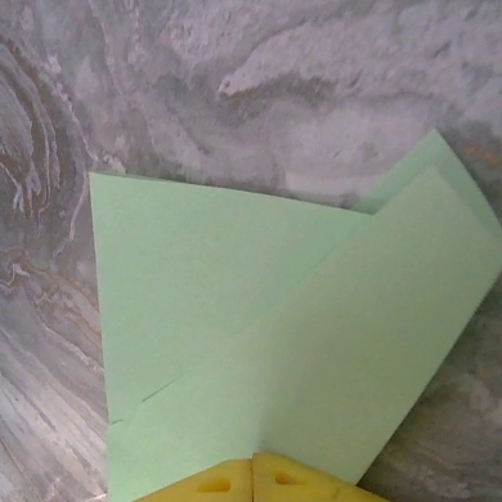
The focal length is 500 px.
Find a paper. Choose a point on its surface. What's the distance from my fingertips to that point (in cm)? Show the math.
Where the fingertips would meet: at (253, 481), depth ≈ 9.3 cm
Paper: at (304, 364), depth ≈ 7.9 cm
Ahead = object depth - fingertip depth = 7.9 - 9.3 = -1.4 cm
Right of the fingertips ≈ 0.8 cm
Down from the fingertips ≈ -2.4 cm
Straight-line distance = √(ahead² + right² + down²) = √((-1.4)² + 0.8² + (-2.4)²) = 2.9 cm
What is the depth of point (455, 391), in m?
0.07
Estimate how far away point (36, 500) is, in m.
0.19
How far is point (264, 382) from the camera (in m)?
0.09
